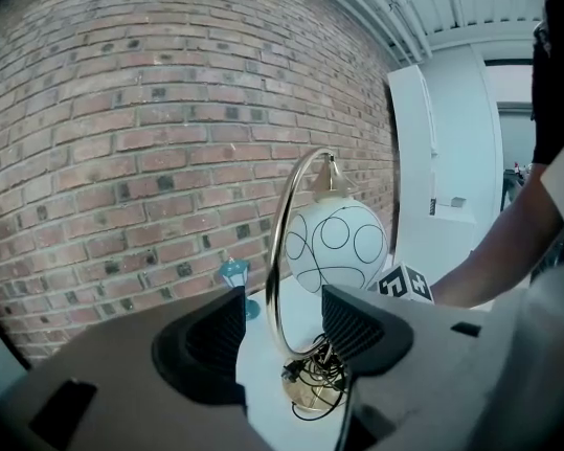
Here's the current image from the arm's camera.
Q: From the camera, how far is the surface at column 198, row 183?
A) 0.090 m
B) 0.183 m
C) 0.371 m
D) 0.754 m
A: C) 0.371 m
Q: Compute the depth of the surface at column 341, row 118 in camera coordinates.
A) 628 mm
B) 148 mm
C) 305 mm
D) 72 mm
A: A) 628 mm
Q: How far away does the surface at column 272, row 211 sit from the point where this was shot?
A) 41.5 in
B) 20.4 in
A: B) 20.4 in
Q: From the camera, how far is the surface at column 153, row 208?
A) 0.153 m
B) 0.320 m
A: B) 0.320 m
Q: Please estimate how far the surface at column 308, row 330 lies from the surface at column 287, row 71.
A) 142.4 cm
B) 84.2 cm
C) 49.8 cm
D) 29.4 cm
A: B) 84.2 cm
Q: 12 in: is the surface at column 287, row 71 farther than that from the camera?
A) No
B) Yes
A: B) Yes
